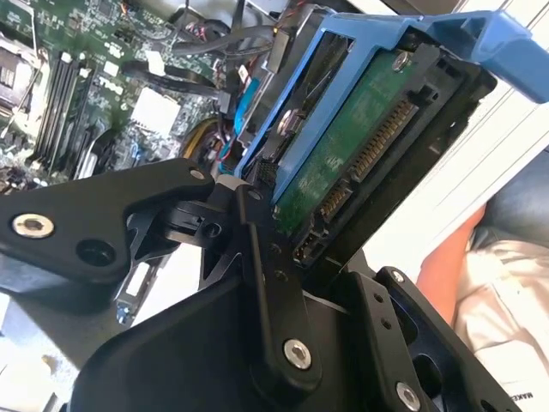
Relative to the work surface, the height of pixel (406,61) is 29.5cm.
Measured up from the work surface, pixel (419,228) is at 0.0cm.
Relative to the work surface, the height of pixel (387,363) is 34.8cm.
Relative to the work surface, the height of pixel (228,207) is 29.5cm.
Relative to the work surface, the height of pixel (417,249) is 0.0cm.
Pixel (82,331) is 34.7cm above the work surface.
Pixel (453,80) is 30.7cm above the work surface.
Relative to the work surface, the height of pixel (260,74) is 6.9cm.
